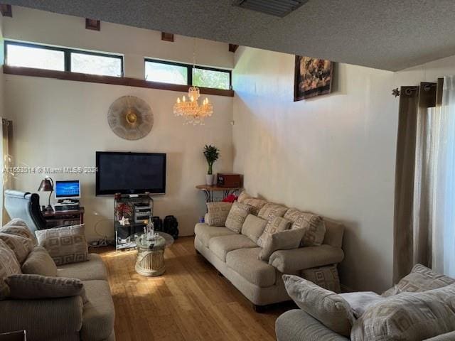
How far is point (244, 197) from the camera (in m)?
5.121
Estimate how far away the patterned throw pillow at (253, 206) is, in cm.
468.6
